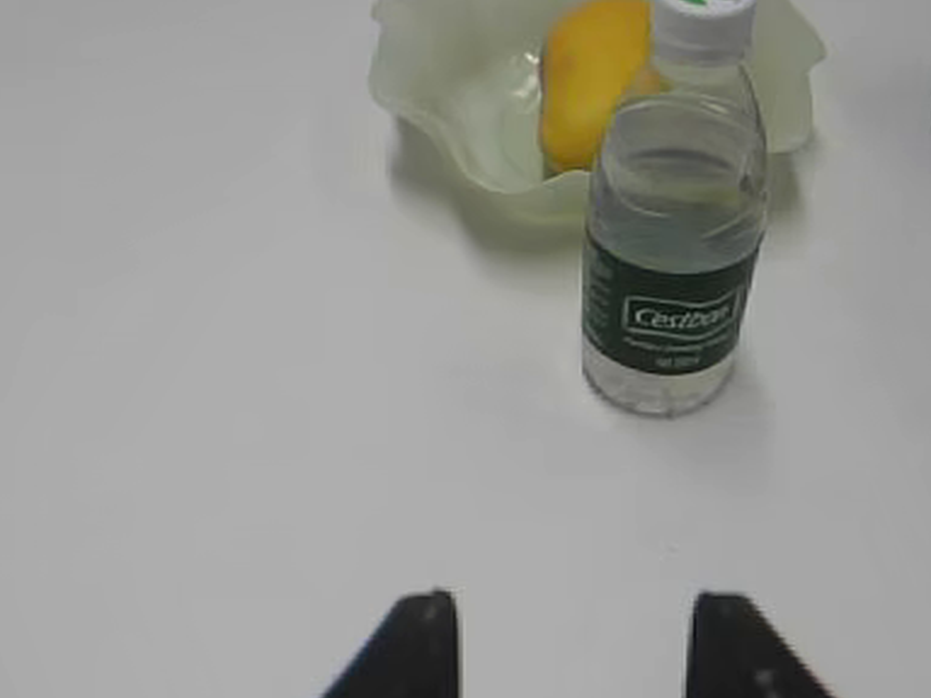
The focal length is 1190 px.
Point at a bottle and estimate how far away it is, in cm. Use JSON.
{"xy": [675, 224], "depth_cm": 39.8}
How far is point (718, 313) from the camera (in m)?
0.43
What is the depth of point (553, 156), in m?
0.54
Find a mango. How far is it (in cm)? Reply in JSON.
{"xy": [600, 42], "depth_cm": 54.7}
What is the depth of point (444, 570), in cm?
41.4
